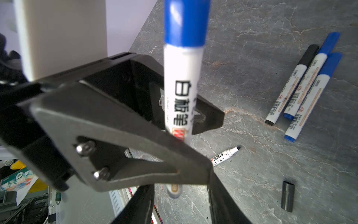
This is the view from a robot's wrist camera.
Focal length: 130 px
Must the jaws be moved left so they line up with the loose black pen cap at (288, 195)? (yes/no)
no
Up or down from the gripper's aim in the wrist cam: how far to the loose black pen cap at (288, 195)?
down 0.095 metres
The loose black pen cap at (288, 195): how far in front of the fingers, along the direction the hand points?
0.042 metres
